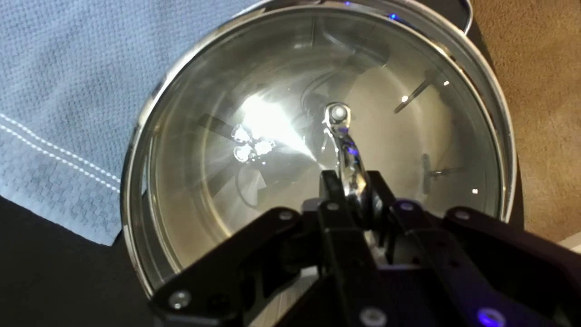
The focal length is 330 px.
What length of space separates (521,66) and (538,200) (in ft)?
1.461

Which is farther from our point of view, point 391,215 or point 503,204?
point 503,204

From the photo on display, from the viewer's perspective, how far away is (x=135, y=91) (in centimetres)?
30.6

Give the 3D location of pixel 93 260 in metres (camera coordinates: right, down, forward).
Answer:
(-0.191, 0.092, 0.320)

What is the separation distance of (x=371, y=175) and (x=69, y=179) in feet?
0.942

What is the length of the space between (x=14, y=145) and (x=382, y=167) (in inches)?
12.70

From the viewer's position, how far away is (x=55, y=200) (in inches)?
12.20

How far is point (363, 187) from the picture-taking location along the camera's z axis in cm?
15.6

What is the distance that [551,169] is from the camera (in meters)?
1.098

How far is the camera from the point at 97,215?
315 mm

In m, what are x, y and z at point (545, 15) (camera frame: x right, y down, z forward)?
(0.774, -0.455, 1.020)

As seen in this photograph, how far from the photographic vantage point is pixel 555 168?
109.7 centimetres

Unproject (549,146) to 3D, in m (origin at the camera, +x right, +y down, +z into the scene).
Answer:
(0.837, -0.058, 1.087)

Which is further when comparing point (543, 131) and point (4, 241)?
point (543, 131)

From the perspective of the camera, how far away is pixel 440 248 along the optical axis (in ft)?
0.315

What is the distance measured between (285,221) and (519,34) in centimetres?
122.2

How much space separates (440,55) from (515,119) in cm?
108.7

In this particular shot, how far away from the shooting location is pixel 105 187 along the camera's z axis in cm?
31.4

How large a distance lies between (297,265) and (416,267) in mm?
43

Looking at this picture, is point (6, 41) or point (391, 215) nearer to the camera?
point (391, 215)

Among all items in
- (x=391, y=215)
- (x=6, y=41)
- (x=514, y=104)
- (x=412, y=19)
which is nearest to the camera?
(x=391, y=215)

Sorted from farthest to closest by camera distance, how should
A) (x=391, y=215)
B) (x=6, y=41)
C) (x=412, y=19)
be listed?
(x=6, y=41)
(x=412, y=19)
(x=391, y=215)

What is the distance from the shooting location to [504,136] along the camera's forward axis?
0.187 metres
